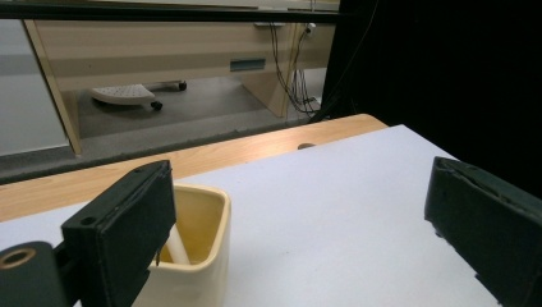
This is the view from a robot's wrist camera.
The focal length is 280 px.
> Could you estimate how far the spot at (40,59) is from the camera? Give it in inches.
The spot at (40,59) sits about 41.2 in away.
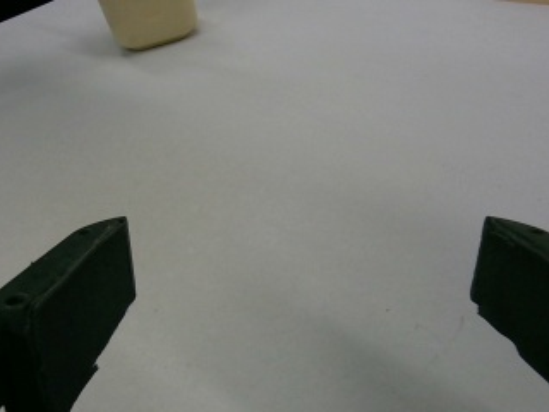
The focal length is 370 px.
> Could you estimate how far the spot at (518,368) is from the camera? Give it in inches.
The spot at (518,368) sits about 5.0 in away.
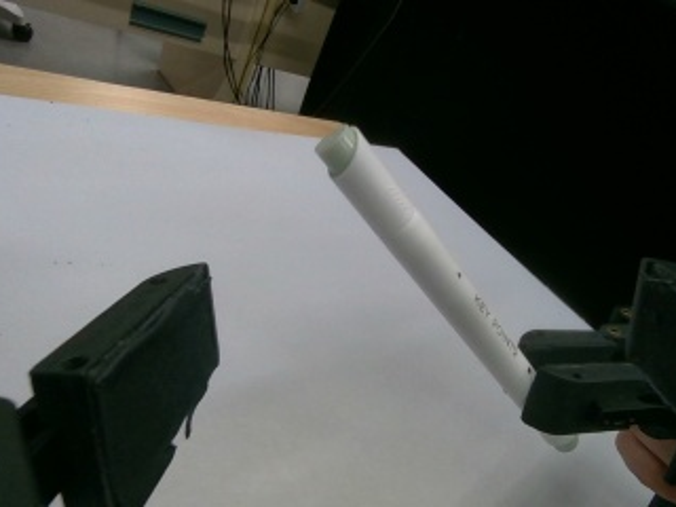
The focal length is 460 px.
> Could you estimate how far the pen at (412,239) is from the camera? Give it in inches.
The pen at (412,239) sits about 4.7 in away.
